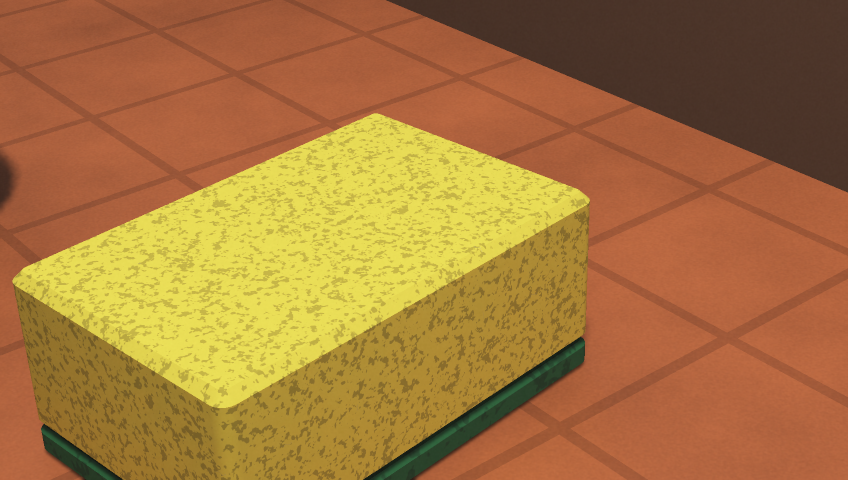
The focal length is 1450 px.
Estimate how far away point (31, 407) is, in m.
0.295
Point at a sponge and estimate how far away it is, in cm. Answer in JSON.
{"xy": [310, 315], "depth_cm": 24.6}
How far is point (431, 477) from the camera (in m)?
0.271
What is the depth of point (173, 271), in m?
0.261
